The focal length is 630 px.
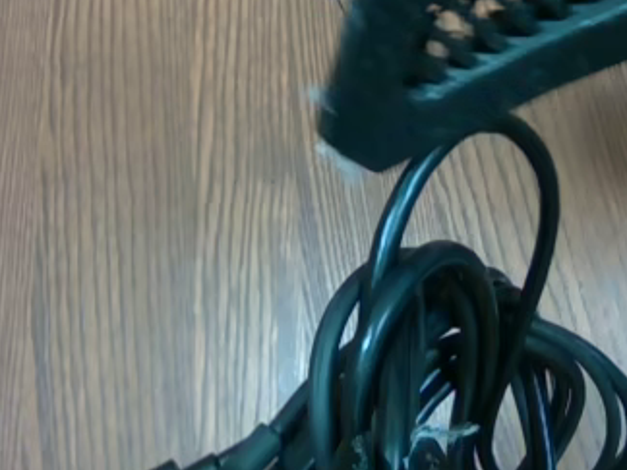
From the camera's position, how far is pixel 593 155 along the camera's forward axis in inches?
14.64

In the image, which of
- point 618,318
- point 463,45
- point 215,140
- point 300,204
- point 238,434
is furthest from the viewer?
point 215,140

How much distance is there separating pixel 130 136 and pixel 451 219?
0.799 ft

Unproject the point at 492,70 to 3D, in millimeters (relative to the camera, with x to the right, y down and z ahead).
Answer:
(28, -26, 95)

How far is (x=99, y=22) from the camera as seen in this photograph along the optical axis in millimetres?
522

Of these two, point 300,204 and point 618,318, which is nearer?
point 618,318

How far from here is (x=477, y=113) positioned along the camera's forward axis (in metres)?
0.099

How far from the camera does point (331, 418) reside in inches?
3.89

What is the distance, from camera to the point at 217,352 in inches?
16.07

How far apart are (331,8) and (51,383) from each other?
1.054ft

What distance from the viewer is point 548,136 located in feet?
1.261

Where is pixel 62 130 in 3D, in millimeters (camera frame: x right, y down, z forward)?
(-184, -78, 499)

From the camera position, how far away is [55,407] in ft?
1.414

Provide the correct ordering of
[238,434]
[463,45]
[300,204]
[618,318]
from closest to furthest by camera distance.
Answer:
[463,45] → [618,318] → [238,434] → [300,204]

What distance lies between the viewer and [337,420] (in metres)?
0.098

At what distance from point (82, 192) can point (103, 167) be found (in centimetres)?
2.3

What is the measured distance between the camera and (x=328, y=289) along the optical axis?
39.9 cm

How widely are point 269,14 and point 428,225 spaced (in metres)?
0.207

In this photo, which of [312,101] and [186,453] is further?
[312,101]

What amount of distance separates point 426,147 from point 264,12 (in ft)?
1.337

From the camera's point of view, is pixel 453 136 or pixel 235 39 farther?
pixel 235 39

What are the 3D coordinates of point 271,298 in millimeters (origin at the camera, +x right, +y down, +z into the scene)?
(-25, 41, 408)

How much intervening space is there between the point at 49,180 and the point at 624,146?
40.0cm
